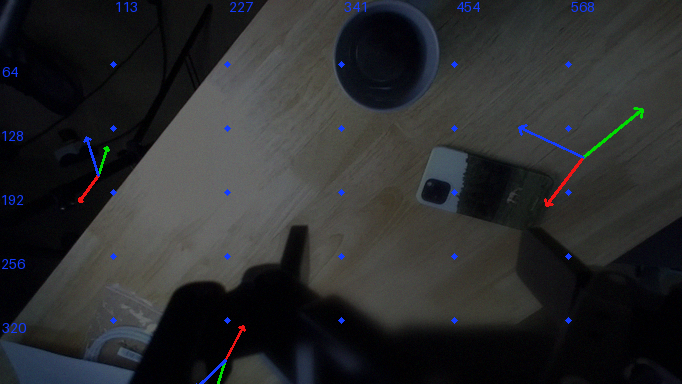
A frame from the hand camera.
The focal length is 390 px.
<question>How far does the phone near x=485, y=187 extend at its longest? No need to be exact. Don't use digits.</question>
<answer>six inches</answer>
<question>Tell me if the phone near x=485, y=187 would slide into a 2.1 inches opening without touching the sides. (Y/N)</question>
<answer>N</answer>
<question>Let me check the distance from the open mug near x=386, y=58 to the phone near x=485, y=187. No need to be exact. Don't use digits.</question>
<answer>seven inches</answer>
